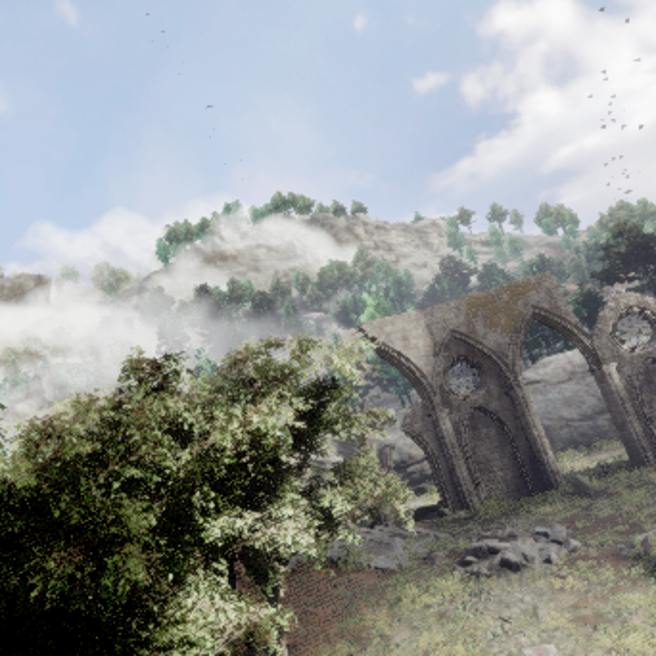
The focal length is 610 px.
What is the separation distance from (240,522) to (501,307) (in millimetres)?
21227

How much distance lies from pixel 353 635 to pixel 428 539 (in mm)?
7777

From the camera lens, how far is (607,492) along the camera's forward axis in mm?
28349

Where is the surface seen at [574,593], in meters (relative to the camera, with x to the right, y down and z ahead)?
(7.10, 7.87, 20.45)

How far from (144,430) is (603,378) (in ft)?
81.9

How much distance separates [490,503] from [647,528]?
6918 mm

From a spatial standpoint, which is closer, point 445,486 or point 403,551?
point 403,551

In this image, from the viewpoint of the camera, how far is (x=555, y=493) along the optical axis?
2983 cm

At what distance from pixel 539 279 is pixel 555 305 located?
149 centimetres

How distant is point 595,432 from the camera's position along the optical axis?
1706 inches

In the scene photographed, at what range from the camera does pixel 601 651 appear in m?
17.3

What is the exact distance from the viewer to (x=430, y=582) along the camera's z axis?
76.0 feet

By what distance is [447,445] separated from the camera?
31.1 metres

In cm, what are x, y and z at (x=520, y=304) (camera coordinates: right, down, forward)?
(919, -130, 3235)

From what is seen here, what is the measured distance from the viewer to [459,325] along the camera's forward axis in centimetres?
3243

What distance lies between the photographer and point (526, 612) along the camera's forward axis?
19.5m

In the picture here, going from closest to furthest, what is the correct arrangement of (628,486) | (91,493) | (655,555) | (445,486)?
(91,493) → (655,555) → (628,486) → (445,486)

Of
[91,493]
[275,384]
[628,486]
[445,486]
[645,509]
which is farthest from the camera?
[445,486]

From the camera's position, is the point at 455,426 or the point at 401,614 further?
the point at 455,426

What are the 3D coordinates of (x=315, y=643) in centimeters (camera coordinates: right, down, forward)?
(-61, 1007, 2064)

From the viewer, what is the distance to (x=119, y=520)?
28.8 ft

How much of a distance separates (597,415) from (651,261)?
54.6ft
